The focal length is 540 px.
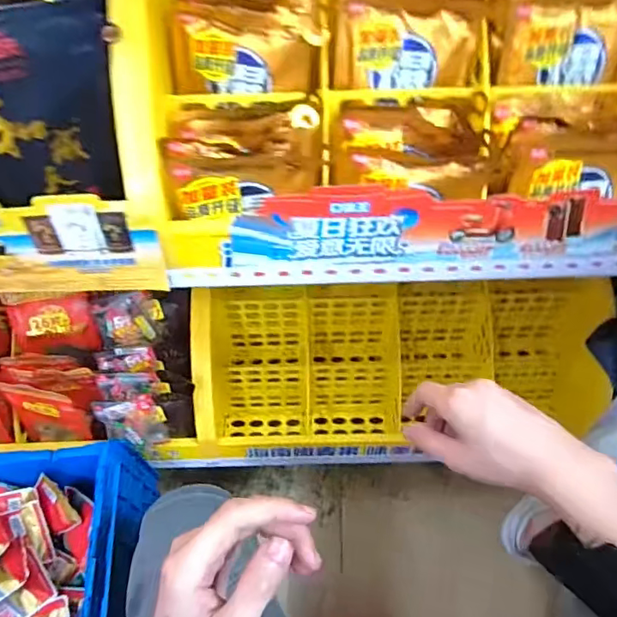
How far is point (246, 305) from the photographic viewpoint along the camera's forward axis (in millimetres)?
950

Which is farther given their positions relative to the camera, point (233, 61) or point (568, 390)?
point (568, 390)

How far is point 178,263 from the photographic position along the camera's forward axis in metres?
0.550

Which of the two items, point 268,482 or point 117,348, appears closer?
point 117,348

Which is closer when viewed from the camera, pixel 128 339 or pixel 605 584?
pixel 605 584

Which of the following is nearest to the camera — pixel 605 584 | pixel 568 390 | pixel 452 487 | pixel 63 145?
pixel 605 584

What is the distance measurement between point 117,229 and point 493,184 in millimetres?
363

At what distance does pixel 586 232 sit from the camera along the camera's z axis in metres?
0.560

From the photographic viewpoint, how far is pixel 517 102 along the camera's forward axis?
0.566 m

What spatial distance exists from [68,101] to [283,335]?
1.881 feet

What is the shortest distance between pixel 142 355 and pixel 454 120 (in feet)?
1.772

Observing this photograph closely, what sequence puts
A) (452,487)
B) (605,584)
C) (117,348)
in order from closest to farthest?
(605,584) → (117,348) → (452,487)

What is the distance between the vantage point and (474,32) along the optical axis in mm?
564

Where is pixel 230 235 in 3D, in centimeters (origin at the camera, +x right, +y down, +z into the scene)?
(-7.6, -6.6, 53.1)

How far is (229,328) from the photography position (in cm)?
96.9

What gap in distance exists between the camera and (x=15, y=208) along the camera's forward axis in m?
0.484

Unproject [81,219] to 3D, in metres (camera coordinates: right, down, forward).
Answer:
(-0.210, -0.079, 0.507)

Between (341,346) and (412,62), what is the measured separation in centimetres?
57.5

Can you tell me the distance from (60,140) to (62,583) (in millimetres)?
632

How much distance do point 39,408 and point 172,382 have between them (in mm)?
211

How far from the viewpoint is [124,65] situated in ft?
1.578

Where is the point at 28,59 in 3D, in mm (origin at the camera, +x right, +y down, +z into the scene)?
(-222, -192, 451)

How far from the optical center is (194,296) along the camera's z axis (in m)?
0.853
